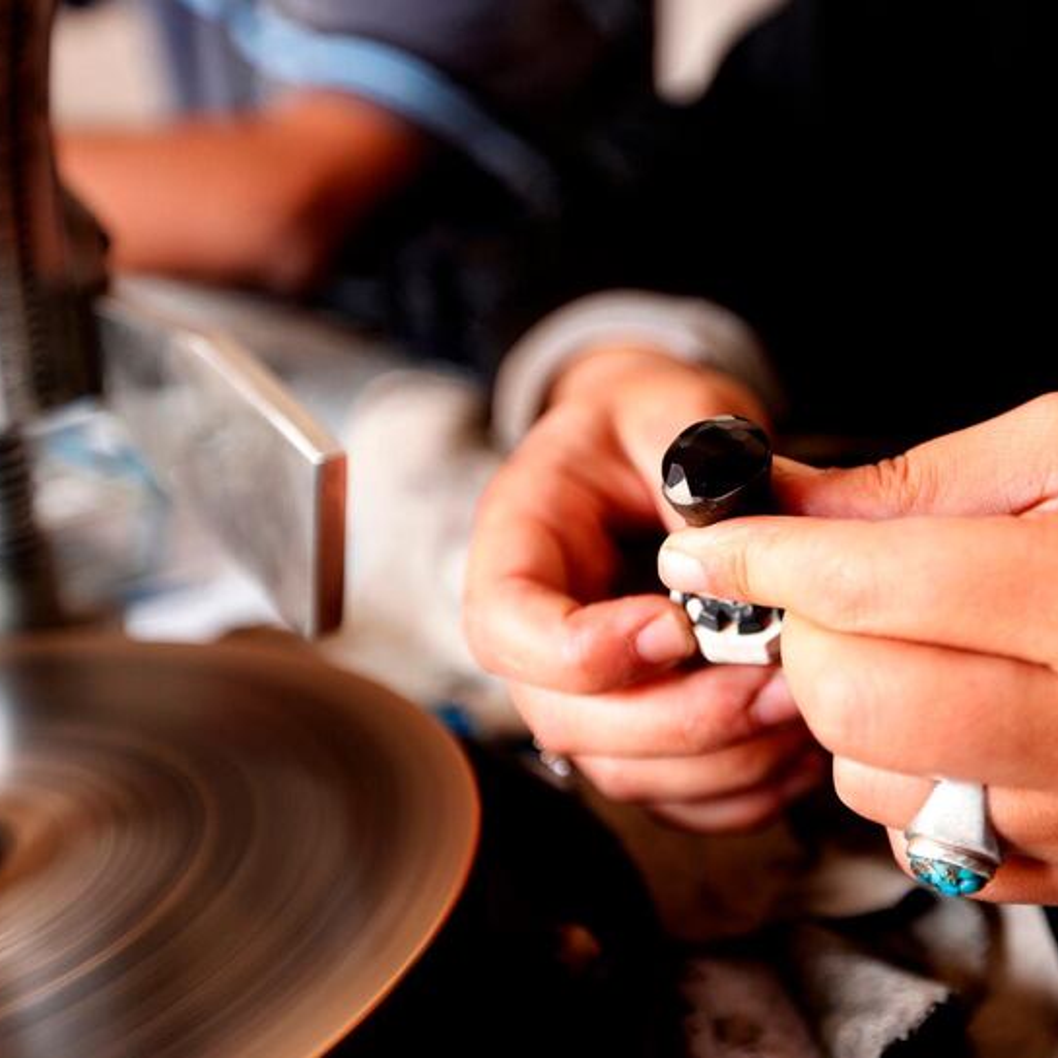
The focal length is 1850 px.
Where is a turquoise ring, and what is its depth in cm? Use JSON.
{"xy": [954, 841], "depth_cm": 37.4}
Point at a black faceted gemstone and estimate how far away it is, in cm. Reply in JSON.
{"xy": [719, 470], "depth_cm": 38.6}
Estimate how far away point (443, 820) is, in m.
0.439
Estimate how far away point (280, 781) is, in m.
0.459
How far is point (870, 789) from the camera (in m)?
0.391
